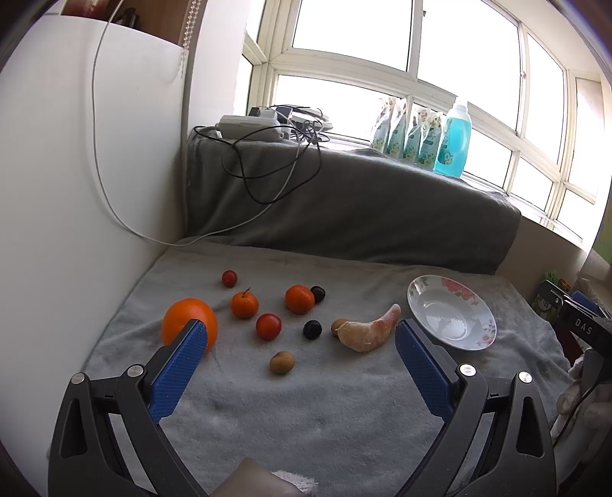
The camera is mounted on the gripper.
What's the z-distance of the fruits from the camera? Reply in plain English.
From the lens, the fruits are about 273 millimeters away.

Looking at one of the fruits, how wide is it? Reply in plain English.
In reality, one of the fruits is 32 millimeters wide.

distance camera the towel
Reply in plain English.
From the viewpoint of this photo, the towel is 210 millimeters away.

